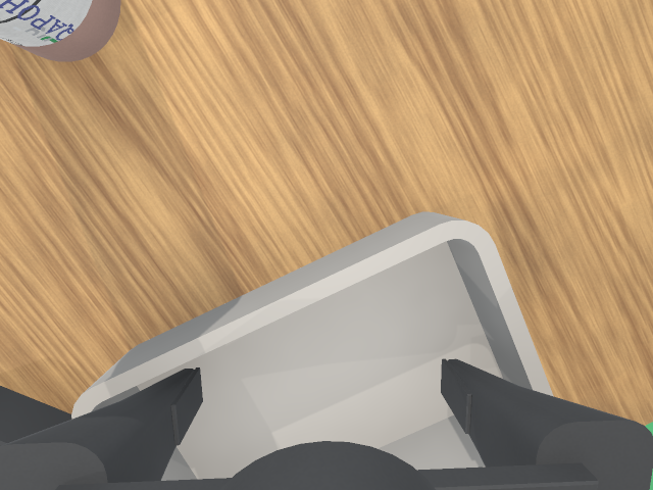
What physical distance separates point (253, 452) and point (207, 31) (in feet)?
0.577

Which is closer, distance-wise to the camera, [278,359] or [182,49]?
[182,49]

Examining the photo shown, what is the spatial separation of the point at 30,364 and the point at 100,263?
5.6cm

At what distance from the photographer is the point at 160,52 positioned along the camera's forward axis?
0.127 m

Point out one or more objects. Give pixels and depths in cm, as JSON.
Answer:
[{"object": "tray", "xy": [343, 352], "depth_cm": 14.8}]

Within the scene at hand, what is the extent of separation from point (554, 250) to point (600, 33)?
85 mm

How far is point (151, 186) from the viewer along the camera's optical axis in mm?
136

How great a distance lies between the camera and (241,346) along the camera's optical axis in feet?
0.479

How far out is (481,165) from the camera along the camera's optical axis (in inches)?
5.47

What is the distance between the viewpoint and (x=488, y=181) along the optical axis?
0.140 m

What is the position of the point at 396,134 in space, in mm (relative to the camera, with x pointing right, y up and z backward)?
(28, 44, -136)

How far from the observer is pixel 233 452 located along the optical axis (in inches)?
6.11

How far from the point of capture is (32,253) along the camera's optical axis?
0.139m

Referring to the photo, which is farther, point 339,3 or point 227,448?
point 227,448

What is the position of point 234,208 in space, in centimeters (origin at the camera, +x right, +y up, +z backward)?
(-3.7, 1.5, -13.9)

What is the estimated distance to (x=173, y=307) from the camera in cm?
14.5

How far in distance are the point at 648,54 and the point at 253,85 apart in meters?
0.154
